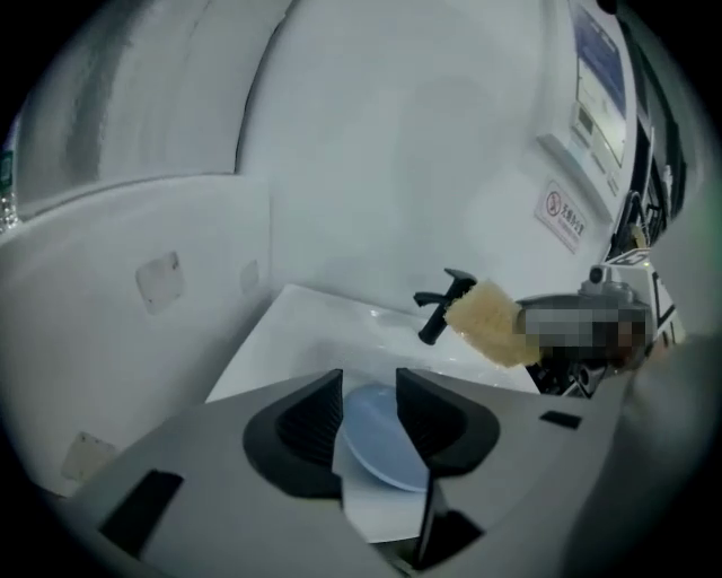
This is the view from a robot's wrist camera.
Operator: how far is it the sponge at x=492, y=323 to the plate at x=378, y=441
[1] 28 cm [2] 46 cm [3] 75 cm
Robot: [1]
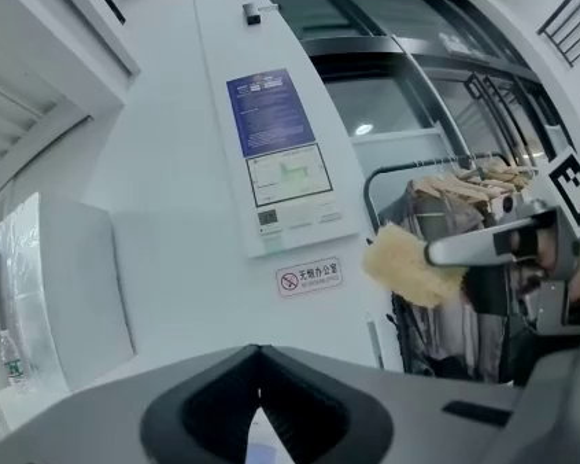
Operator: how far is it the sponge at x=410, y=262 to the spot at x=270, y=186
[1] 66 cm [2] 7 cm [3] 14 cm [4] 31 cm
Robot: [1]
